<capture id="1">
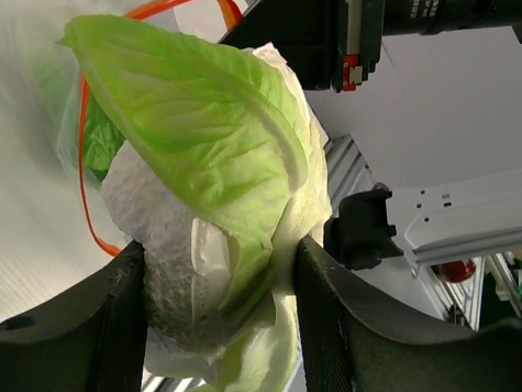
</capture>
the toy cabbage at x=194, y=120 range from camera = 110mm
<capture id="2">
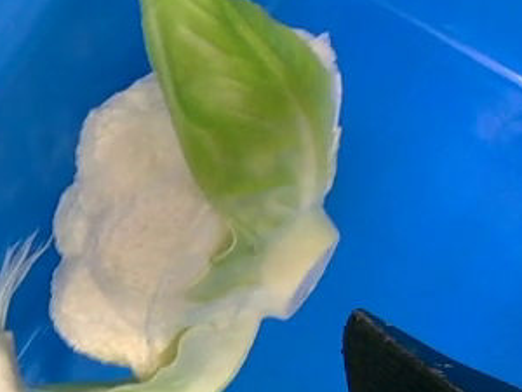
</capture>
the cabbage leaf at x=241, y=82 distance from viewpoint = 179mm
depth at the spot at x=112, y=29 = 207mm
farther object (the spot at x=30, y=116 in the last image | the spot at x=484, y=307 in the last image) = the spot at x=484, y=307 in the last image
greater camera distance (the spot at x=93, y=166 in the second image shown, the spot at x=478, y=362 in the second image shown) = the spot at x=478, y=362 in the second image shown
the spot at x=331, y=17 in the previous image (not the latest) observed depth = 219mm
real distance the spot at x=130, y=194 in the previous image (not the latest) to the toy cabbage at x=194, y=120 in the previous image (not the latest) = 32mm
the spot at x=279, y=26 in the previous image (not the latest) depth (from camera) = 229mm
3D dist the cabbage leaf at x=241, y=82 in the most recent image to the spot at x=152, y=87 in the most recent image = 34mm
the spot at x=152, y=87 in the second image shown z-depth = 200mm
